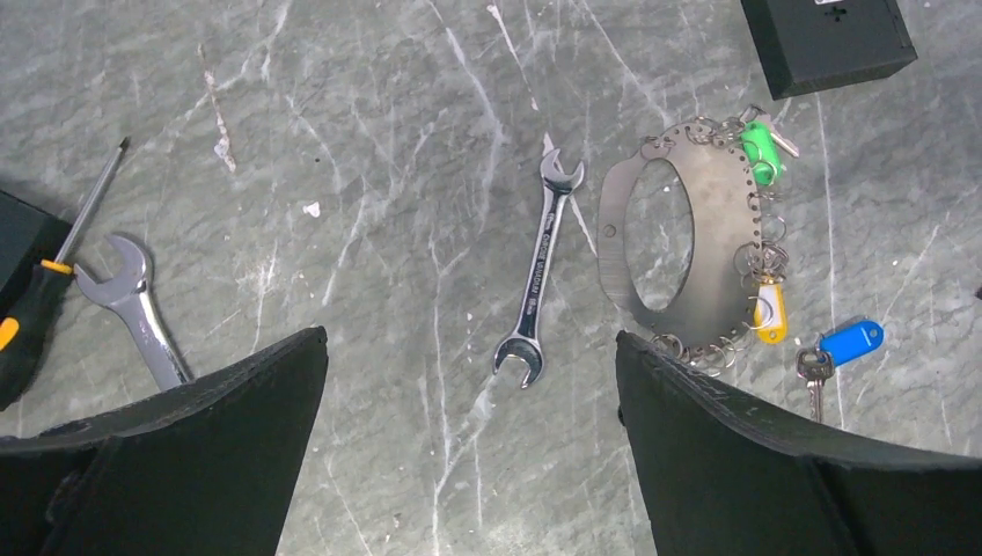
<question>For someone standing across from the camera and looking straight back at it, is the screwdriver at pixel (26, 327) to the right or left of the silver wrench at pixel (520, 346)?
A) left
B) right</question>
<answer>B</answer>
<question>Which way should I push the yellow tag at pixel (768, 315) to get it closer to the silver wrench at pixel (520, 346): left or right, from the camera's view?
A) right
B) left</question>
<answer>B</answer>
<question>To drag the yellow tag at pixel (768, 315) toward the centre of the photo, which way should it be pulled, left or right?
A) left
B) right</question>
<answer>A</answer>
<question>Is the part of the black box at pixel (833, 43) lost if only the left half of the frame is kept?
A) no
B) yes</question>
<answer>B</answer>
